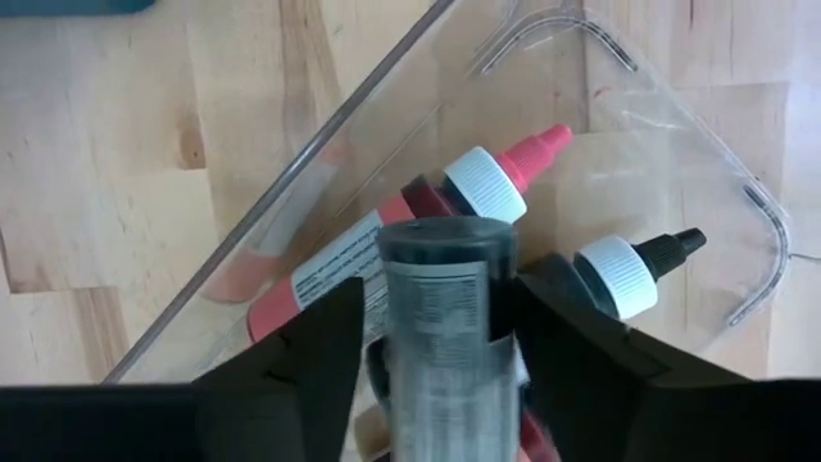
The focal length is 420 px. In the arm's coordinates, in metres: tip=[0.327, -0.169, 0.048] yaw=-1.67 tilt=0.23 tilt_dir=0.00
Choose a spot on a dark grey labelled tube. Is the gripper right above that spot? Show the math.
Dark grey labelled tube: pixel (448, 320)
Spot straight below the gripper: (449, 298)
Error right in the image: about -0.001 m
Error up in the image: about 0.002 m
Image right, in the arm's axes = (cos(yaw), sin(yaw)) = (cos(-1.67), sin(-1.67)) = (-0.099, -0.995)
Image up, in the arm's axes = (-sin(yaw), cos(yaw)) = (0.995, -0.099)
Move = error right * image right + error up * image up = -0.001 * (-0.099, -0.995) + 0.002 * (0.995, -0.099) = (0.002, 0.001) m
Goal = tip + move = (0.327, -0.169) + (0.002, 0.001) = (0.329, -0.168) m
Distance to move = sqrt(0.002^2 + 0.001^2) = 0.002 m
Lined up (within 0.02 m)? 0.002 < 0.02, so yes
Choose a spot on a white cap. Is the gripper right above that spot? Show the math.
White cap: pixel (485, 184)
Spot straight below the gripper: (449, 298)
Error right in the image: about 0.012 m
Error up in the image: about 0.029 m
Image right, in the arm's axes = (cos(yaw), sin(yaw)) = (cos(-1.67), sin(-1.67)) = (-0.099, -0.995)
Image up, in the arm's axes = (-sin(yaw), cos(yaw)) = (0.995, -0.099)
Move = error right * image right + error up * image up = 0.012 * (-0.099, -0.995) + 0.029 * (0.995, -0.099) = (0.028, -0.015) m
Goal = tip + move = (0.327, -0.169) + (0.028, -0.015) = (0.355, -0.184) m
Distance to move = sqrt(0.028^2 + (-0.015)^2) = 0.032 m
Lined up (within 0.02 m)? 0.032 >= 0.02, so no
